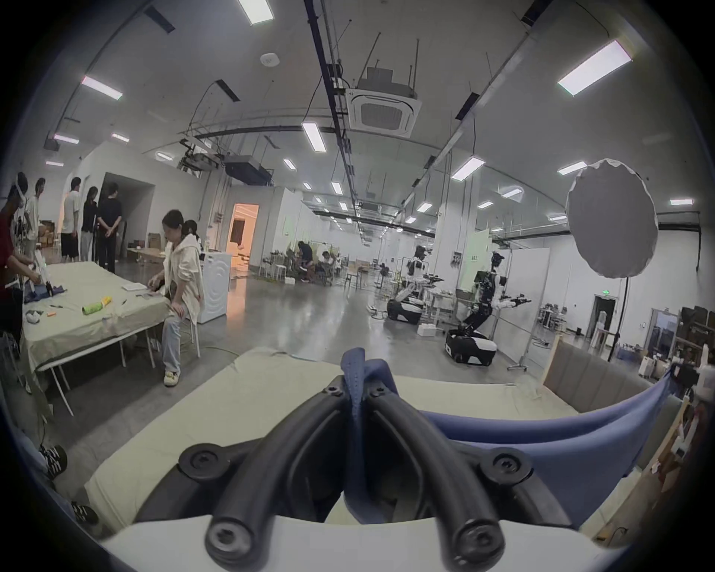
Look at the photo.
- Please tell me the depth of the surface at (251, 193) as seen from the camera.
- Maybe 21.7 feet.
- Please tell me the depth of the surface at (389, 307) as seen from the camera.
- Maybe 13.9 feet.
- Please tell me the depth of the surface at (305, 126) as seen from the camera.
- Maybe 10.7 feet.
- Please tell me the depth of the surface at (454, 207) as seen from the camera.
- Maybe 19.3 feet.
